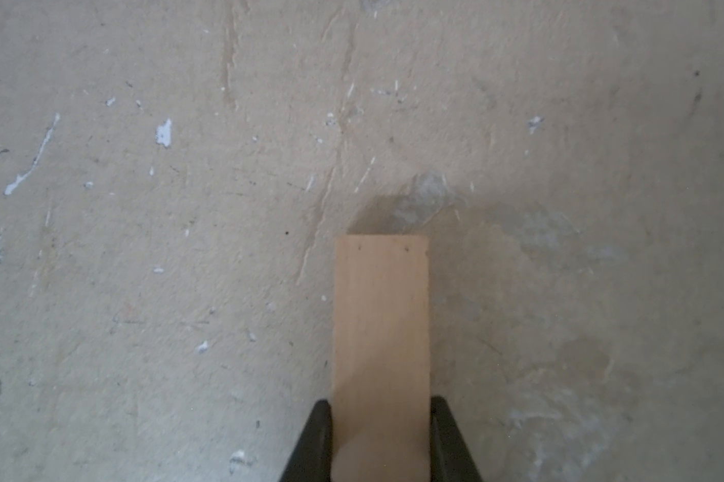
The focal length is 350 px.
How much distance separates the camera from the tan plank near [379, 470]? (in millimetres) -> I'd say 81 mm.
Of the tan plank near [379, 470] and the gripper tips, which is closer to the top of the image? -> The gripper tips are closer to the top edge than the tan plank near [379, 470].
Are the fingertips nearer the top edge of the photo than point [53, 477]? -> Yes.
